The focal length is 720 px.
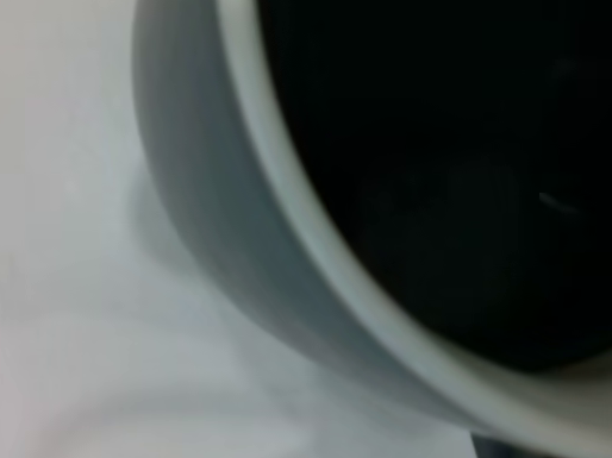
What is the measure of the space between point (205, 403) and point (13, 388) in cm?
3.8

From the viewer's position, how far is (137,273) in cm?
14.8

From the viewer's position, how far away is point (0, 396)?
0.472 ft

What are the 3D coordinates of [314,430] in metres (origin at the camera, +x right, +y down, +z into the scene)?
(0.002, 0.044, 0.159)

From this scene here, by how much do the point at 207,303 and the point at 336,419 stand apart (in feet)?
0.13

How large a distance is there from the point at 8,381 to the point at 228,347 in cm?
4.3

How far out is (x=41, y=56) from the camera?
14.1 centimetres

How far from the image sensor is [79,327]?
0.480ft

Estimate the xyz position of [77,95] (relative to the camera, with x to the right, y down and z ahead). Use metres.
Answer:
(-0.044, -0.026, 0.143)

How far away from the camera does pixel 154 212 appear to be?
14.7 cm

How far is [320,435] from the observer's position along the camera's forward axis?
0.16 m

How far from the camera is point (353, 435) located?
0.16 metres

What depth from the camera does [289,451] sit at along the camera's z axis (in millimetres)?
158

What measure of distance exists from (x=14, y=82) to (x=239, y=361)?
71 millimetres

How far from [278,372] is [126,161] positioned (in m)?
0.05

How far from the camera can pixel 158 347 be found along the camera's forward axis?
150 mm

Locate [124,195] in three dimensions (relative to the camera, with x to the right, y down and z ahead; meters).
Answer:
(-0.036, -0.007, 0.146)
